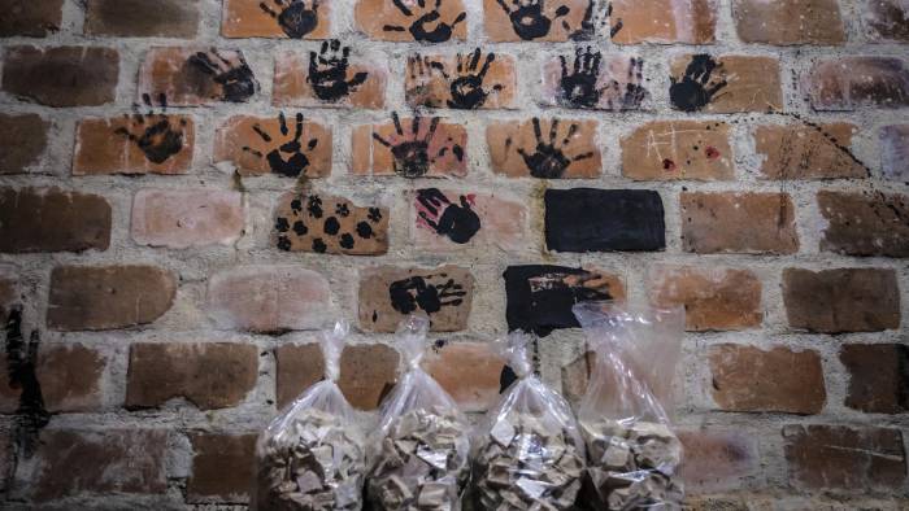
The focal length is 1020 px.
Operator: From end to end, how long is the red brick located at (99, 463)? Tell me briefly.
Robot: It comes to about 0.22 m.
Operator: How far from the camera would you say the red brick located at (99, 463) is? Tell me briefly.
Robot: Roughly 1.66 m from the viewpoint.
